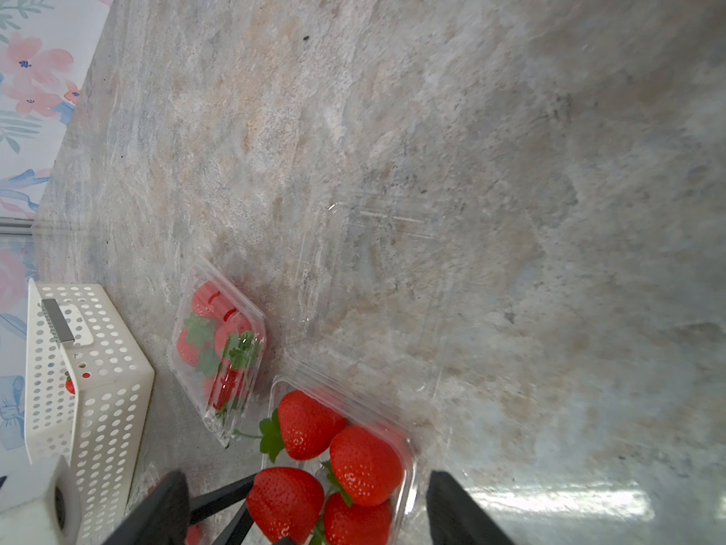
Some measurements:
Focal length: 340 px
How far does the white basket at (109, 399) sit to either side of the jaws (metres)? From here, 0.223 m to the left.
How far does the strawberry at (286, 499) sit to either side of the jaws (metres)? From here, 0.016 m to the left.
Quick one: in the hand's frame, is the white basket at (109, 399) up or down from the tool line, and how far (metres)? It's 0.172 m down in the gripper's frame.
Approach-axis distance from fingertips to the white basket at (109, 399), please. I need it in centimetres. Roughly 22.0 cm.
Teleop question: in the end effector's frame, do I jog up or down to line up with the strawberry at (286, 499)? Shift down.
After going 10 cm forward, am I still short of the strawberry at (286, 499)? no
